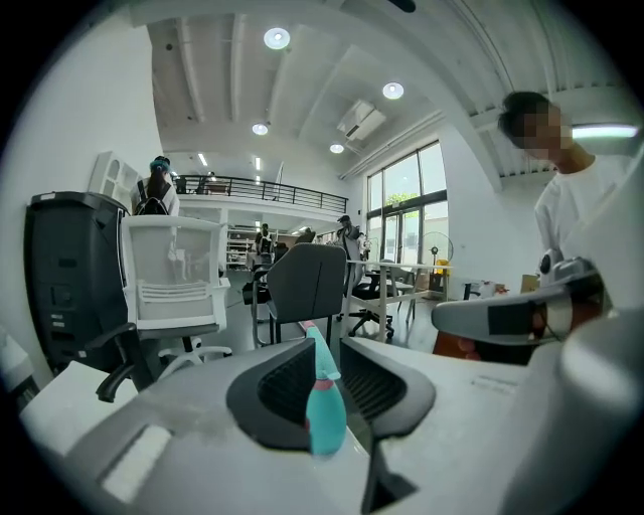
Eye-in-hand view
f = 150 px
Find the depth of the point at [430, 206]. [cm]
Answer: 331.8 centimeters
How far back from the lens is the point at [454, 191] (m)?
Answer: 2.536 meters
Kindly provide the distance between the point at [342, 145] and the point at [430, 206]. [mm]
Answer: 3501 millimeters
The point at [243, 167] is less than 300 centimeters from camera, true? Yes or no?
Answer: No
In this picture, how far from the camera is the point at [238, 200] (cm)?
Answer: 447.2 centimeters
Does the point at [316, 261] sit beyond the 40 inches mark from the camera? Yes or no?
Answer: No
